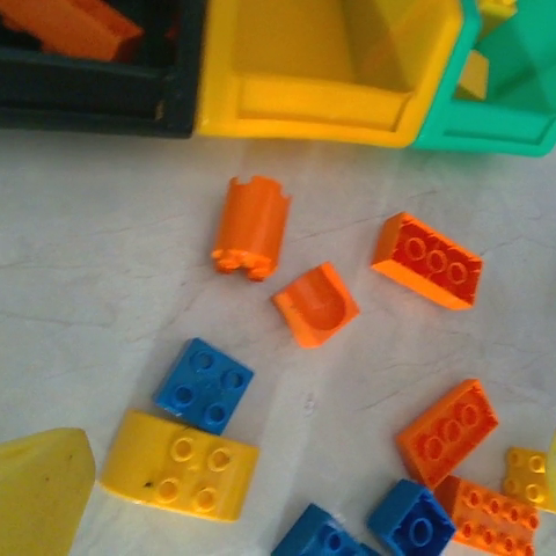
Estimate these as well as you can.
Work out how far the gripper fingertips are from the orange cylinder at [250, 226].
13.1 cm
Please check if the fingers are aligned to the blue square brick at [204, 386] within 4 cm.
no
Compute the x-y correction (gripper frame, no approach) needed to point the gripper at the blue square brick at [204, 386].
left 4.8 cm / down 5.4 cm
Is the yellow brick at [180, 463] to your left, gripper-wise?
yes
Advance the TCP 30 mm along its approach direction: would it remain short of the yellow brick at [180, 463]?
yes
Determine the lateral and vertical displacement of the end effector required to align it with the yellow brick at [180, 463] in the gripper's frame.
left 5.6 cm / down 7.6 cm
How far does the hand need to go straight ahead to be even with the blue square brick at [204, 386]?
8.7 cm
